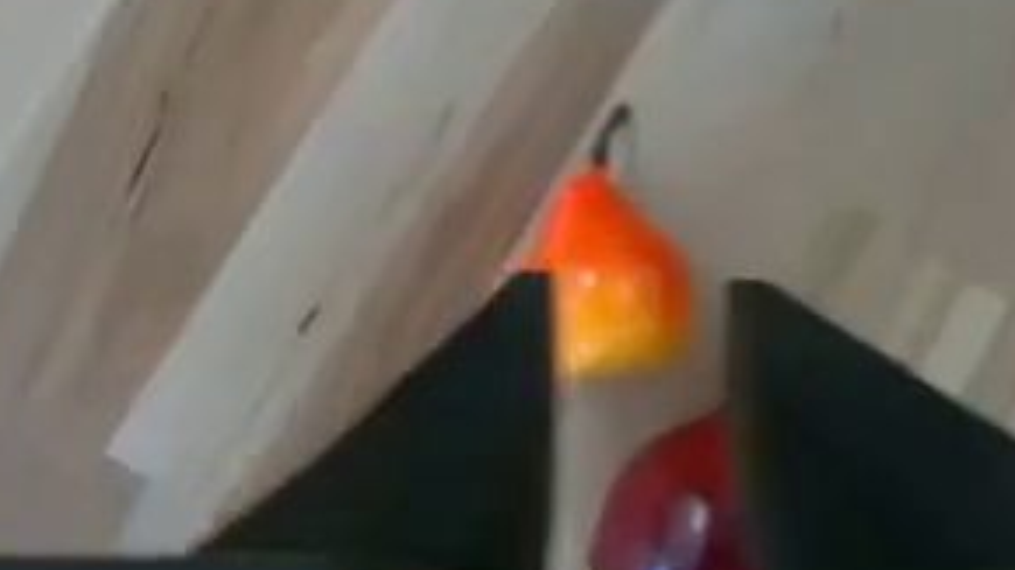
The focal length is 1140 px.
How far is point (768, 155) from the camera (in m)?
0.218
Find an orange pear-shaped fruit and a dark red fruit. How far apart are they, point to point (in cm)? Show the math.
Orange pear-shaped fruit: pixel (610, 281), depth: about 18.7 cm
Dark red fruit: pixel (670, 554), depth: about 17.4 cm
Gap across the image: about 4.1 cm
Depth gap = 18.7 - 17.4 = 1.3 cm
Straight-line distance = sqrt(gap across the image^2 + depth gap^2) = sqrt(4.1^2 + 1.3^2) = 4.3 cm
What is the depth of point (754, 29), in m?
0.219
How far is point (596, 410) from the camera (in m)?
0.214
